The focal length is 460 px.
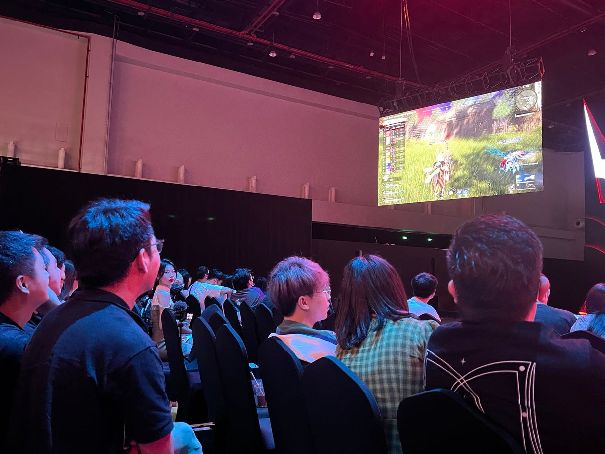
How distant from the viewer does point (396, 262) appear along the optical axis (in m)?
11.8

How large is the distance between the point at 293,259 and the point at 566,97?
10.3m

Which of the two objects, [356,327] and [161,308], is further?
[161,308]

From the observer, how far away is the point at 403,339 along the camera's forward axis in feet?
5.27

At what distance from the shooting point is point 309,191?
1087cm

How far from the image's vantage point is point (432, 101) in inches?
295

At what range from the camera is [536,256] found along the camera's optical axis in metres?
1.19

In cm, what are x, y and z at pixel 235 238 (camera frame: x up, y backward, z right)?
(-23, -952, -138)

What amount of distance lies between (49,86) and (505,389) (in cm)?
920

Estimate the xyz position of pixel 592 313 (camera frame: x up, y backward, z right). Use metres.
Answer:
(-0.51, -2.74, 1.69)

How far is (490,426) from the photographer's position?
1.02 meters

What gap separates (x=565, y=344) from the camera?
42.0 inches

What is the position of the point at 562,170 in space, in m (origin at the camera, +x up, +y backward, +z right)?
(1.70, -14.19, 7.84)

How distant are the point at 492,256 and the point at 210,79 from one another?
9.43 meters

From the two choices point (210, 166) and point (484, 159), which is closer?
point (484, 159)

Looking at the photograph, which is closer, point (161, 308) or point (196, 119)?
point (161, 308)

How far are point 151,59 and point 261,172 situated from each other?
10.4 ft

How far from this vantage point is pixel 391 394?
1559 millimetres

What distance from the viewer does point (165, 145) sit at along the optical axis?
9236mm

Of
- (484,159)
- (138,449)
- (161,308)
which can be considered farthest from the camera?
(484,159)

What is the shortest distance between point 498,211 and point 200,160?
822 cm

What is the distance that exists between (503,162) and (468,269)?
5.84 m

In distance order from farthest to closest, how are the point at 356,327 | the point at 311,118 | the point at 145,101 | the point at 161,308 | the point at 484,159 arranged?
the point at 311,118 > the point at 145,101 > the point at 484,159 > the point at 161,308 > the point at 356,327
